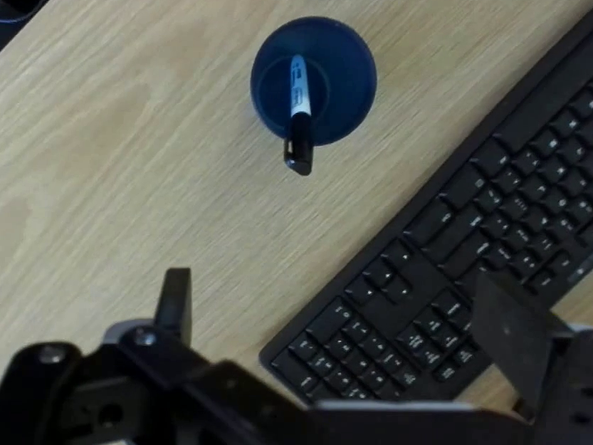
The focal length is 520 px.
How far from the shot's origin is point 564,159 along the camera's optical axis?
1.372 ft

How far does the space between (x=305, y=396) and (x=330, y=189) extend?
0.172 metres

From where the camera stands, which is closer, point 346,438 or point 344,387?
point 346,438

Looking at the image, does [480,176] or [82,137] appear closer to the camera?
[82,137]

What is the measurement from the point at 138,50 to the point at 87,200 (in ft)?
0.392

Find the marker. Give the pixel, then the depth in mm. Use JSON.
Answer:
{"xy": [300, 111], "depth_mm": 306}

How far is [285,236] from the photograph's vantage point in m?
0.419

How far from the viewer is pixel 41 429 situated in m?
0.082

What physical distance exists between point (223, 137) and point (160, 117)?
0.050m

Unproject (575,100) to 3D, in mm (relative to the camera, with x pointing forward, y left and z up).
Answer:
(410, -203, 90)

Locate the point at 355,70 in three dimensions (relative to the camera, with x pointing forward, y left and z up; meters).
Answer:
(0.315, -0.034, 0.090)

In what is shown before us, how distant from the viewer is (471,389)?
0.466 m

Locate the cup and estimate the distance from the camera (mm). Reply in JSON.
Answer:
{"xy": [337, 84], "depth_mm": 316}

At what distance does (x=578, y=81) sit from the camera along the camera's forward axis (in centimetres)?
40.7

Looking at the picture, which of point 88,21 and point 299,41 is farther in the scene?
point 88,21

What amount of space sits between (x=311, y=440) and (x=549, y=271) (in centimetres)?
40.8

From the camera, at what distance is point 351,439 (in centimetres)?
8.1

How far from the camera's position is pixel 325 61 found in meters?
0.312

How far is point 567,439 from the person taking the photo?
83mm
